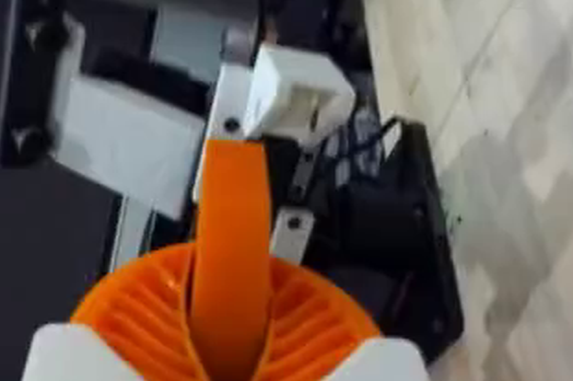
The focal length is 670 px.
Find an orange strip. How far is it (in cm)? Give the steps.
Pixel: (234, 236)
Opposite edges: (192, 279), (269, 279)
Size in pixels = 269 - 192 = 77 px
Real size ≈ 2.0 cm
Distance from the camera = focal length · real size / size in pixels = 670 · 2.0 / 77 = 17.4 cm
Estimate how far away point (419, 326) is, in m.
0.482
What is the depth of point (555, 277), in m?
0.363
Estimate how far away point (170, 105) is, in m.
0.393
